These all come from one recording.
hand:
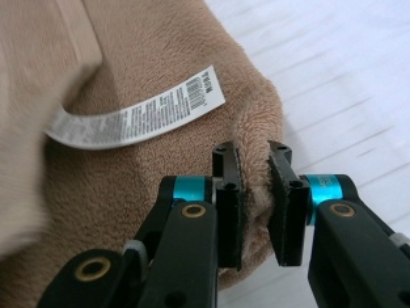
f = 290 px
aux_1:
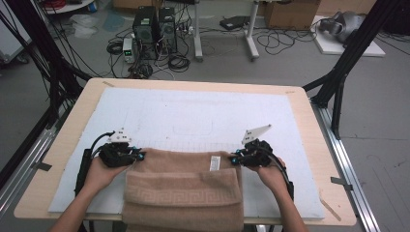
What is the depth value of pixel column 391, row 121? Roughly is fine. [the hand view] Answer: 14 cm
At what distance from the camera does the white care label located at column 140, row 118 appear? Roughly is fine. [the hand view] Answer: 16 cm
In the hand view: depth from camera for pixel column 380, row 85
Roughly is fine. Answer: 15 cm
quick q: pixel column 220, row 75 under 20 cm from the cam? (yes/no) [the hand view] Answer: yes
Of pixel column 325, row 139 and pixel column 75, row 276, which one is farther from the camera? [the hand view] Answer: pixel column 325, row 139
